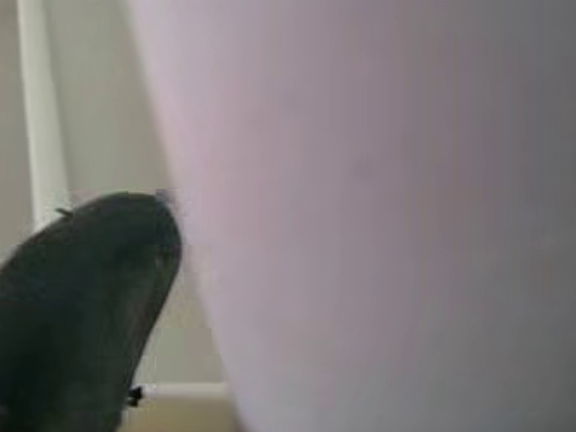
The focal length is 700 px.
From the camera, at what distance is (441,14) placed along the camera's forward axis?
49 millimetres

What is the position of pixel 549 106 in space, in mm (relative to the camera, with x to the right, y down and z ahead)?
(19, -8, 49)

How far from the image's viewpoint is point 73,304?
70 mm

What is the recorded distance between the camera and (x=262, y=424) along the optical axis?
7.2cm

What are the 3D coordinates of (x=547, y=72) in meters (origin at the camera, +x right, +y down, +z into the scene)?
(0.018, -0.010, 0.048)

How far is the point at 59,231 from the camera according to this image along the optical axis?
0.076 m

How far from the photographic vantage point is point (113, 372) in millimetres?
73

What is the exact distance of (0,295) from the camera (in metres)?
0.067

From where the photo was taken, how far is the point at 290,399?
0.222 feet

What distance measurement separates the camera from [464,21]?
4.8cm

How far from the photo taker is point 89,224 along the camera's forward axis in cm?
7.9
